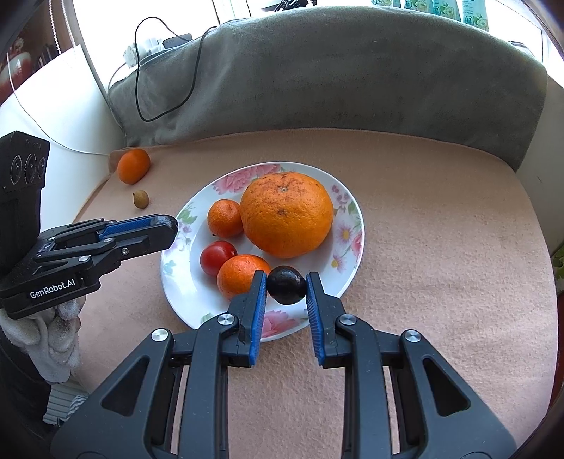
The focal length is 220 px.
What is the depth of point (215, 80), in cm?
24.8
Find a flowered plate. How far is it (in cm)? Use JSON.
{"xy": [192, 293], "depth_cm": 16.1}
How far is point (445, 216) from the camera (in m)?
0.172
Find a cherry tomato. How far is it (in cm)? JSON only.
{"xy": [218, 252], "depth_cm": 16.9}
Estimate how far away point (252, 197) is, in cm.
15.8
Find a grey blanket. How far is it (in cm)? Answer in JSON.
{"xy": [382, 69], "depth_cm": 18.3}
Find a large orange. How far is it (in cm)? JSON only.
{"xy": [286, 209], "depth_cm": 14.5}
